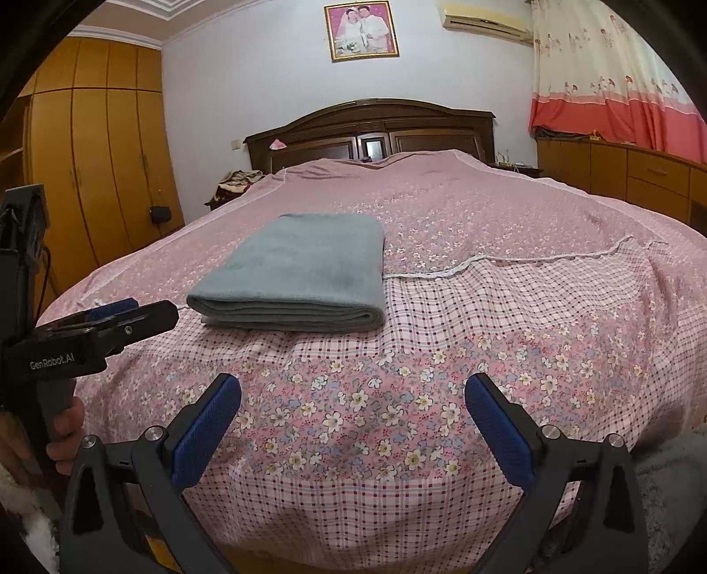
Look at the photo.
Prompt: Estimate, in the real 3D scene, the distance from pixel (285, 325) to pixel (363, 471). (Unit: metres)
Response: About 0.120 m.

Prompt: What depth does the camera see pixel (363, 471) at? (Unit: metres)
Response: I'd say 0.130 m.

Prompt: What's the z-distance of pixel (256, 427) from the camera? (Unit: metres)
Response: I'd estimate 0.150 m.

Prompt: Give me the range from the camera to pixel (468, 428). (Unit: metres)
Response: Approximately 0.129 m.

